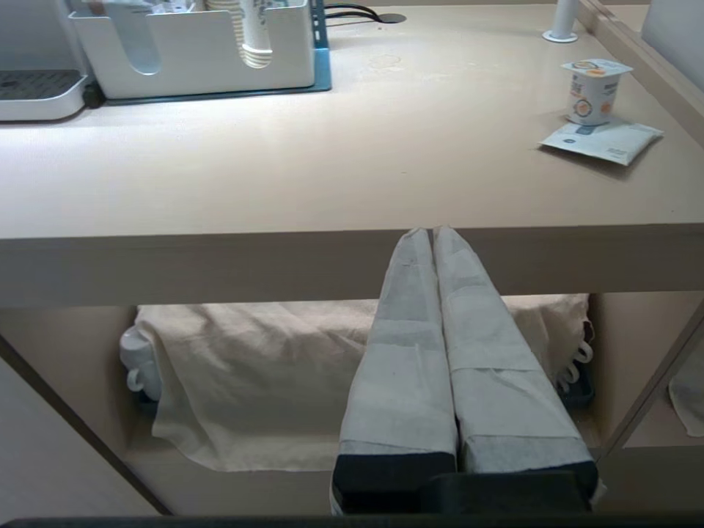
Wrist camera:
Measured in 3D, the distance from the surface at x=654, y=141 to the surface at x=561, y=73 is 20 cm.
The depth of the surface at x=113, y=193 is 51 cm.
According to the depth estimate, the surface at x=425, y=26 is 84 cm from the camera.
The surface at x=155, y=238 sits 45 cm from the camera.
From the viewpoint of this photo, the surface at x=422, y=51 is 75 cm away.
